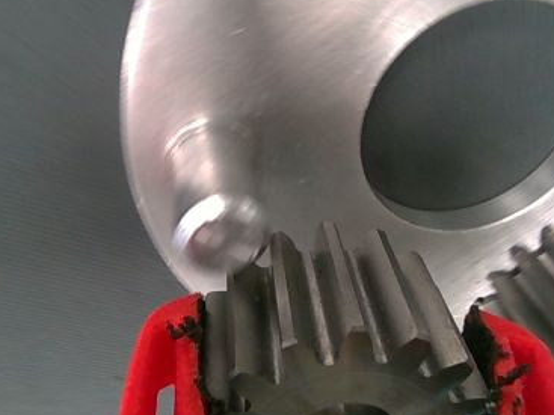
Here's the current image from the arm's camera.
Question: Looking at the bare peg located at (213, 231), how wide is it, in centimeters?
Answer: 1.4 cm

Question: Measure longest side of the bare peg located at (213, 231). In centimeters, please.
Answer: 2.7 cm

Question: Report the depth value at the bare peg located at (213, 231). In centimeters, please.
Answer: 10.1 cm

